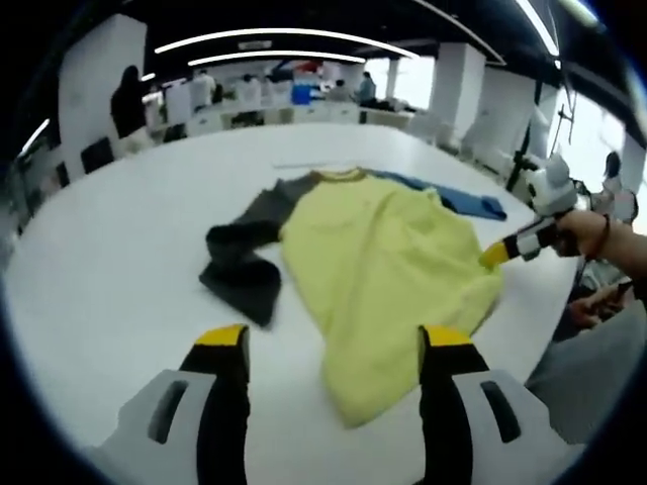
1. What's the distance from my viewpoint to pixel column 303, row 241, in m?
0.273 metres
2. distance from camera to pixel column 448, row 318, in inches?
7.6 inches
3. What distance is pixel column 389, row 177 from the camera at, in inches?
18.7 inches
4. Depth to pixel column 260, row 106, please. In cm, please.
188.9 centimetres
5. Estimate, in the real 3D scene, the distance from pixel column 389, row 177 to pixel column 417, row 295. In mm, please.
329 millimetres
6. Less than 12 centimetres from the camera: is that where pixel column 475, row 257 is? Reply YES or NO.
NO
